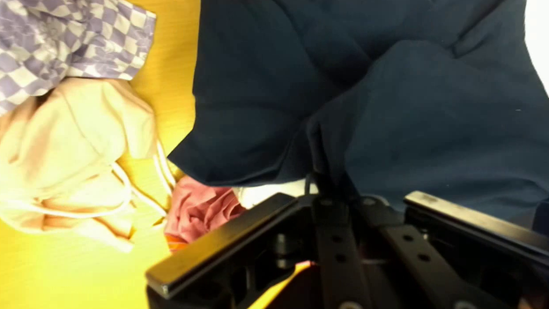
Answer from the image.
Need to know the nearer one: point x=155, y=120 or point x=35, y=59.
Answer:
point x=35, y=59
What's the distance to point x=432, y=278 from the camera position?
Answer:
7.9 centimetres
Is point x=111, y=229 less than 80 centimetres out from the lens? Return a boolean.
Answer:
true
Tell me if point x=149, y=32 is nearer to the camera than 18 centimetres. Return a boolean.
Answer:
false
What's the distance to point x=86, y=233 from the camera position?
Answer:
38.8 centimetres
What's the distance from my viewpoint to point x=99, y=147?
Answer:
34.8 centimetres
need distance point x=149, y=32 to point x=86, y=233
Answer:
24.7 centimetres
Next, the distance between point x=35, y=59 and point x=432, y=278.
Answer:
32.2 centimetres
